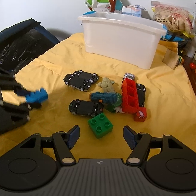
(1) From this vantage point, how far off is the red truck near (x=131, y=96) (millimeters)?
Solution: 196 millimeters from the camera.
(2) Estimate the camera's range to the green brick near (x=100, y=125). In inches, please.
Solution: I'd estimate 7.0 inches.
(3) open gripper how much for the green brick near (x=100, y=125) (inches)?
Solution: 1.3 inches
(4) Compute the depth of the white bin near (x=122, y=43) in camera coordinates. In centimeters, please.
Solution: Looks like 29.1 centimeters.
